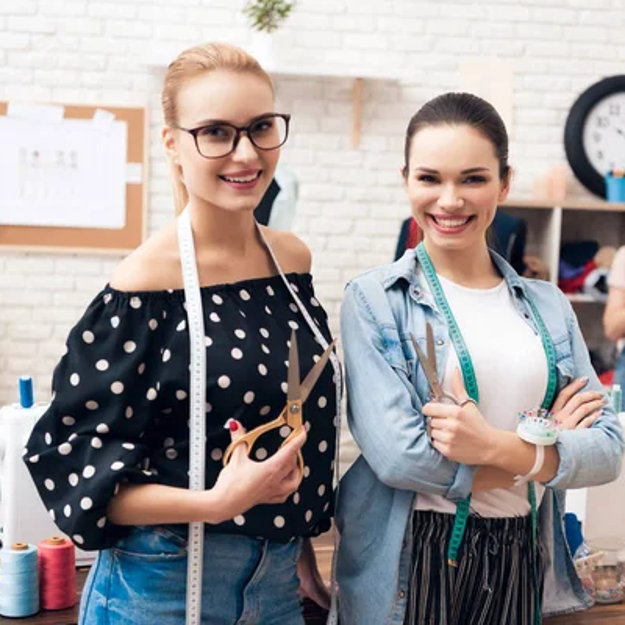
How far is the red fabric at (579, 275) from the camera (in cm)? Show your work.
Edge pixels: (560, 267), (596, 267)
Actual size: about 17.9 cm
Size in the image = 596 - 560 = 36 px
Focal length: about 1040 px
Distance from the camera = focal length * actual size / size in the image = 1040 * 17.9 / 36 = 517.1 cm
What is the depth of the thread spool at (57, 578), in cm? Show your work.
Edge pixels: (55, 536), (59, 610)
Actual size: about 13.6 cm
Size in the image = sqrt((59 - 55)^2 + (610 - 536)^2) = 74 px
Distance from the camera = focal length * actual size / size in the image = 1040 * 13.6 / 74 = 191.1 cm
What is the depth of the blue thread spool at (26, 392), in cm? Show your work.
Edge pixels: (25, 375), (27, 408)
Actual size: about 6.3 cm
Size in the image = sqrt((27 - 25)^2 + (408 - 375)^2) = 33 px
Distance from the camera = focal length * actual size / size in the image = 1040 * 6.3 / 33 = 198.5 cm
